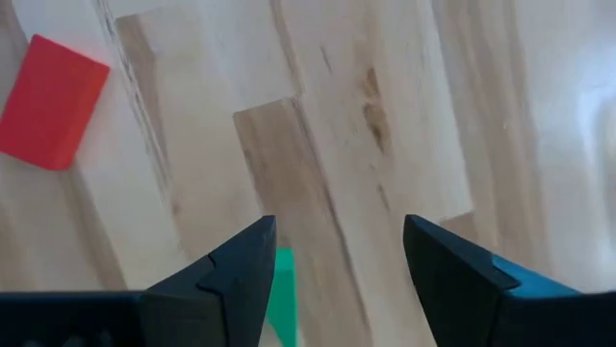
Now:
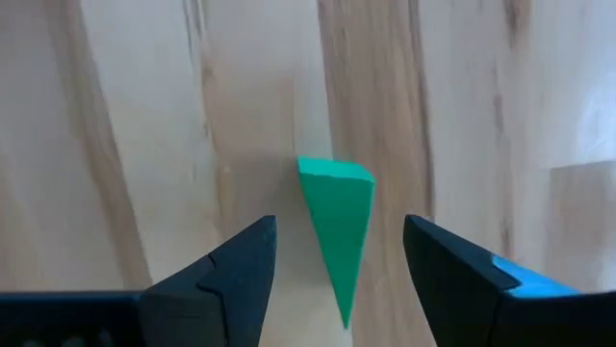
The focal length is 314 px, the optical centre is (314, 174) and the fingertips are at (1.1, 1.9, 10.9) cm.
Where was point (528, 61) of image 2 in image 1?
[396, 158]
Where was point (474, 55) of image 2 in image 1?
[357, 161]
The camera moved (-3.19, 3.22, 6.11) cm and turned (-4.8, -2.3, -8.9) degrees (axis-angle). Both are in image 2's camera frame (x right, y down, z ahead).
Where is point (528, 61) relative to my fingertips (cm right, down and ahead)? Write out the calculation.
Match in image 1: (396, 158)
Lens distortion: small
Corrected for the turn = (396, 158) rotated by (4.8, 2.3, 8.9) degrees = (414, 145)
Disparity in x = 414 − 528 = -114 px
Pixels from centre = 414 − 314 = 100 px
Depth = (focal length × move right − pixels from centre × move ahead) / disparity = (314 × (-3.19) − 100 × 6.11) / (-114) = (-1001.66 − 611) / (-114) = -1612.66 / (-114) = 14.1 cm
Right of the camera ≈ 9.8 cm
Down from the camera ≈ -5.2 cm
Offset = (right, down, depth) − fingertips = (9.8, -5.2, 14.1) − (1.1, 1.9, 10.9) = (8.7, -7.1, 3.2) cm
If I closed now, would that point be between the fingertips? no
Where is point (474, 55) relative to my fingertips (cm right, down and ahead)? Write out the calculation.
Match in image 1: (357, 161)
Lens distortion: small
Corrected for the turn = (357, 161) rotated by (4.8, 2.3, 8.9) degrees = (374, 142)
Disparity in x = 374 − 474 = -100 px
Pixels from centre = 374 − 314 = 60 px
Depth = (focal length × move right − pixels from centre × move ahead) / disparity = (314 × (-3.19) − 60 × 6.11) / (-100) = (-1001.66 − 366.6) / (-100) = -1368.26 / (-100) = 13.7 cm
Right of the camera ≈ 7.1 cm
Down from the camera ≈ -5.3 cm
Offset = (right, down, depth) − fingertips = (7.1, -5.3, 13.7) − (1.1, 1.9, 10.9) = (6.0, -7.2, 2.8) cm
If I closed now, would that point be between the fingertips? no
